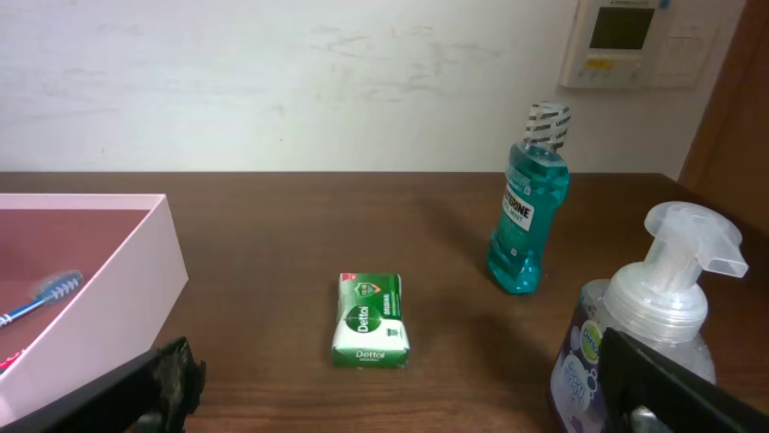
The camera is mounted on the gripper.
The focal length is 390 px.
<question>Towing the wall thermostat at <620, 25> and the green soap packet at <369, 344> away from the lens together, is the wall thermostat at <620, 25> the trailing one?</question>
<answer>no</answer>
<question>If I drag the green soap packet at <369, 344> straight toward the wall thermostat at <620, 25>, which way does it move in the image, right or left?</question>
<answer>right</answer>
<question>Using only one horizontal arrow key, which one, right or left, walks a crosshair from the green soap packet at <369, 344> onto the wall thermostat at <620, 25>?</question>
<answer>right</answer>
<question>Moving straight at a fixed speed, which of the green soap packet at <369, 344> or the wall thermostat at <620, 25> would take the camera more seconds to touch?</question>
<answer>the wall thermostat</answer>
